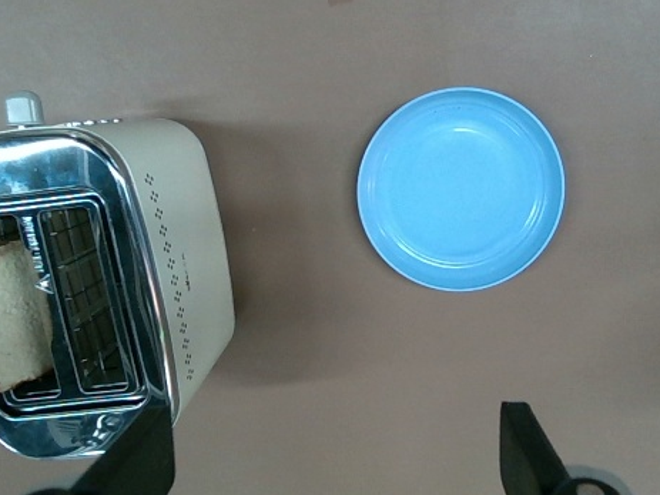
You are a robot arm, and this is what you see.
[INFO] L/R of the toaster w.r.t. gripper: left
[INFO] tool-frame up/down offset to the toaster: 45mm up
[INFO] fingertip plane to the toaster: 217mm
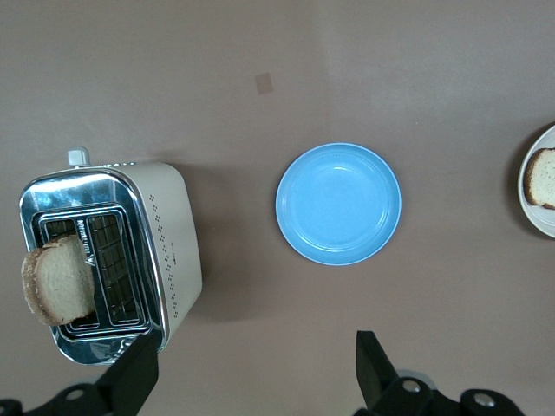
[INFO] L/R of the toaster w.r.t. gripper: left
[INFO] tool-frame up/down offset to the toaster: 44mm up
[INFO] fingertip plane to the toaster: 226mm
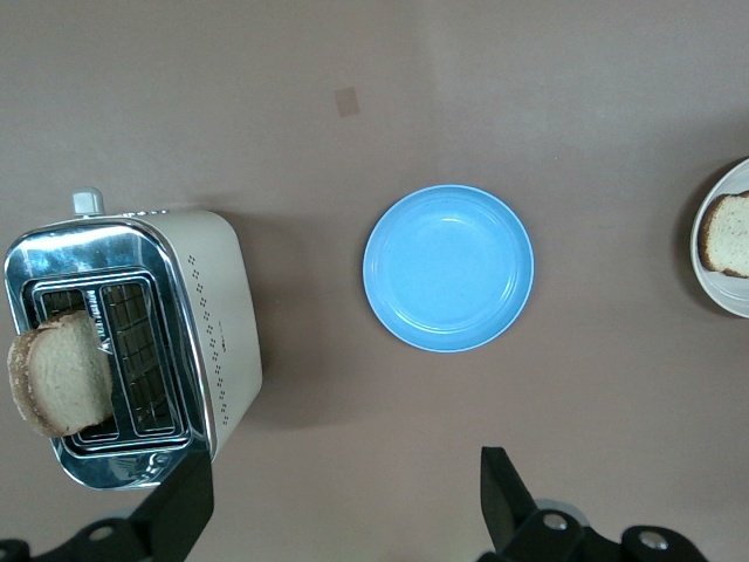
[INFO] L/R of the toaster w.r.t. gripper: left
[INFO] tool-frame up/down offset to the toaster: 50mm up
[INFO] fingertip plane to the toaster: 216mm
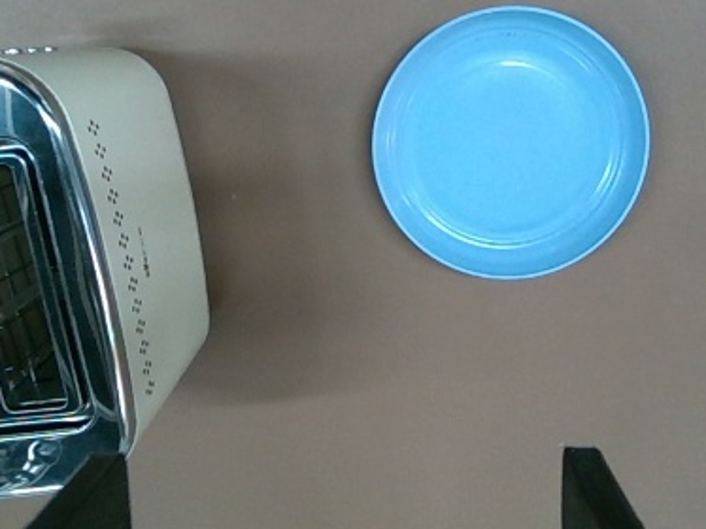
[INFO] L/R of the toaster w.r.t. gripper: left
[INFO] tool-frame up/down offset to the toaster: 58mm up
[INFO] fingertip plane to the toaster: 214mm
